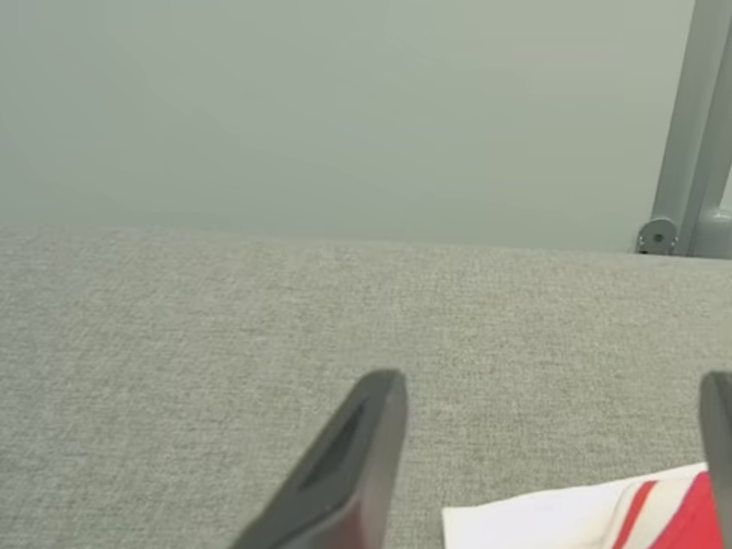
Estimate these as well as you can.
Say whether the point at [143, 248] sits closer to the lens than the point at [93, 110] does. Return a boolean. Answer: true
Who's closer to the camera, the point at [358, 229] or the point at [266, 251]? Answer: The point at [266, 251], by the look of it.
Along the viewing direction, how far away is the point at [181, 462]? No need to be exact. Answer: The camera is 22 cm from the point at [181, 462].
Check whether the distance from the camera to the point at [230, 464] is below 50 cm. Return a boolean. Answer: true
Where along the depth axis is the point at [143, 406], counting from the camera? No need to be exact. Answer: Depth: 24 cm.
Next, the distance between the point at [230, 464] and the point at [143, 406]. No need to be exact. Answer: Looks like 4 cm.
